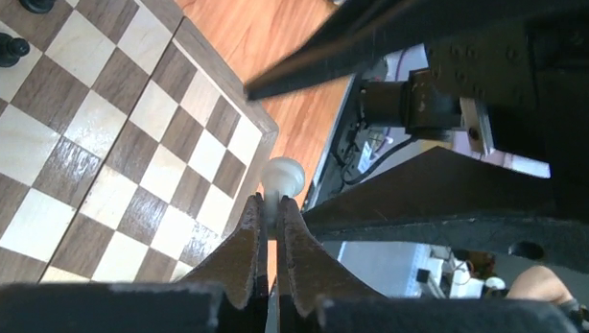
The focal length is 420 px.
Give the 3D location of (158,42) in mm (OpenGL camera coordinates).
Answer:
(-87, 79, -260)

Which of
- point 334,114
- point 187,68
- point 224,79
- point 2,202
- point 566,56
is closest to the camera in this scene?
point 566,56

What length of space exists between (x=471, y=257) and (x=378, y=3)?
121.9 centimetres

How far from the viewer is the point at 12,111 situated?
0.628 feet

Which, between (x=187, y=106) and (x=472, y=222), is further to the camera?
(x=187, y=106)

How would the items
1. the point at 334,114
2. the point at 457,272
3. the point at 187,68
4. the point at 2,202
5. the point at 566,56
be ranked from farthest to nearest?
the point at 457,272 → the point at 334,114 → the point at 187,68 → the point at 2,202 → the point at 566,56

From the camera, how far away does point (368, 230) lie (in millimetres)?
155

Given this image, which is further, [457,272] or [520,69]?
[457,272]

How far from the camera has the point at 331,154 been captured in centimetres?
53.1

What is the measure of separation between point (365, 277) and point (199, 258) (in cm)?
40.1

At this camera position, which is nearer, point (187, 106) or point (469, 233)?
point (469, 233)

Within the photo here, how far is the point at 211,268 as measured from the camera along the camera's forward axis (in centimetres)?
8.4

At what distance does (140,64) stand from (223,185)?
0.379 ft

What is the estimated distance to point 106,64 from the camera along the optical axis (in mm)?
231

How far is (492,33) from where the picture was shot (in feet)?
0.460

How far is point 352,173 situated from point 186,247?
0.321 meters

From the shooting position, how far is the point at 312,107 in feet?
1.577

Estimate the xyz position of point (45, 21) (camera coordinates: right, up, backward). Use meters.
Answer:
(-0.126, 0.073, -0.200)

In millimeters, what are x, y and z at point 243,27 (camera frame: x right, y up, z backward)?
(-46, 125, -367)

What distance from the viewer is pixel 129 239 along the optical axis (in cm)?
25.5

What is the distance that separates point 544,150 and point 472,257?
117.2 cm

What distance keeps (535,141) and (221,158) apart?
221mm

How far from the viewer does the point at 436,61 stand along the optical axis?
0.175 meters
